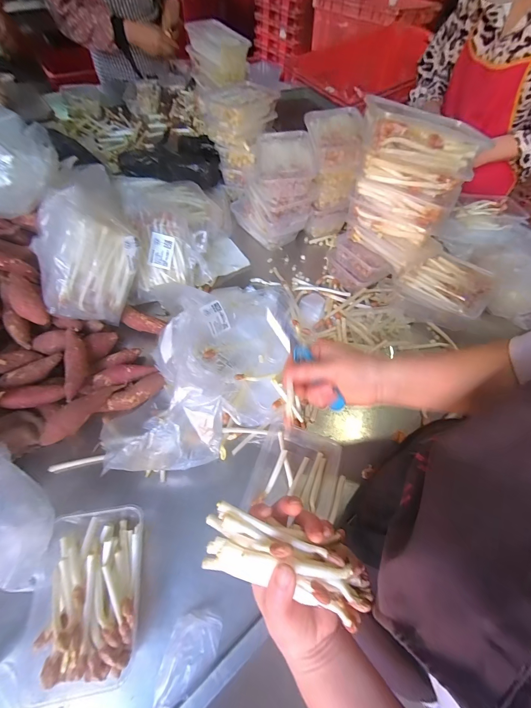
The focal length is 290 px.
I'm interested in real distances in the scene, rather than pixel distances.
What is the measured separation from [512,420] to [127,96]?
1.45 meters

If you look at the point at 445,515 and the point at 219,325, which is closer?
the point at 445,515

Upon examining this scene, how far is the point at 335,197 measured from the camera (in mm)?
629

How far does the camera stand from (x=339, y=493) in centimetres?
42.4

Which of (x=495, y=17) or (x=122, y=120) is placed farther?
(x=122, y=120)

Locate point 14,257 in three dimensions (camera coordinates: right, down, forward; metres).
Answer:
(-0.436, -0.167, 0.507)

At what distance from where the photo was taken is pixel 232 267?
0.66 metres

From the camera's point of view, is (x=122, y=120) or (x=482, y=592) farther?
(x=122, y=120)

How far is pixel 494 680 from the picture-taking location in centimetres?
13.1

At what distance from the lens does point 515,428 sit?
0.656 ft

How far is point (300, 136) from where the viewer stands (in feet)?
2.07

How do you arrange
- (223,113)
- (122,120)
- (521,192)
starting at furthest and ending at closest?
(521,192)
(122,120)
(223,113)

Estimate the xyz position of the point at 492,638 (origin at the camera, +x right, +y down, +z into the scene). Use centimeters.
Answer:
(10.7, 13.4, 13.8)

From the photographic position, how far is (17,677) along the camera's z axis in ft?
1.03

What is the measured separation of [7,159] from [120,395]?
434 mm

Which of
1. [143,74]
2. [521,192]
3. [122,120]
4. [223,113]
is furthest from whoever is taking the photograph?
[521,192]

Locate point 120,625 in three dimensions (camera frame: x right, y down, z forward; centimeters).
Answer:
(-15.6, 29.2, 31.4)

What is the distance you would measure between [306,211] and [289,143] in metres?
0.15

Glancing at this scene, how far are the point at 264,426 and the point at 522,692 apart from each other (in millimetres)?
362

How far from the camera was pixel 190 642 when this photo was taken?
1.075 ft

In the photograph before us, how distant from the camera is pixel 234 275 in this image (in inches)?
26.10

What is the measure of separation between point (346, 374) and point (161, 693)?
1.270 ft

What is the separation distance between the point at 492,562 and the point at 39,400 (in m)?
0.54
